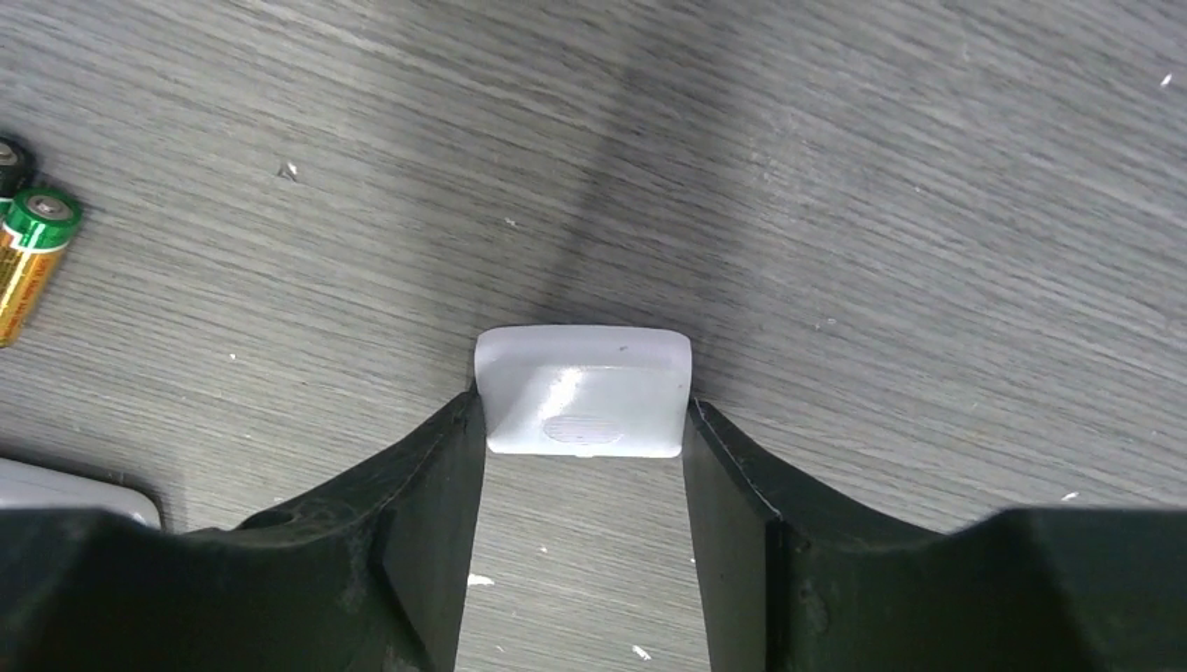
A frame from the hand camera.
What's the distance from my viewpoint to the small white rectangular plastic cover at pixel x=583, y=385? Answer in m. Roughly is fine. It's about 0.13 m away.
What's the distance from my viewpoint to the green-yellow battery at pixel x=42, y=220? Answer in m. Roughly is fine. It's about 0.12 m away.
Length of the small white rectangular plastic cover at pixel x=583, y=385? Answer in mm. Best guess, 48 mm.
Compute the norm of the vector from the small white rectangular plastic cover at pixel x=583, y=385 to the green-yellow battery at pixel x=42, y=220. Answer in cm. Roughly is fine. That's roughly 11 cm.
